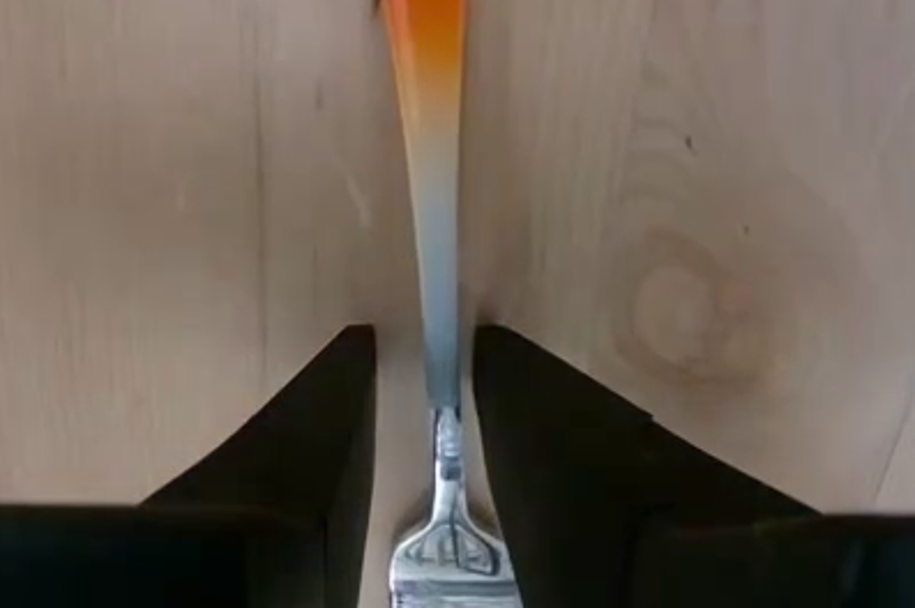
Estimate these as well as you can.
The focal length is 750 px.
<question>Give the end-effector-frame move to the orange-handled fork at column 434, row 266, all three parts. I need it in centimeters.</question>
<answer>Right: 0.1 cm; up: 1.5 cm; back: 0.3 cm</answer>
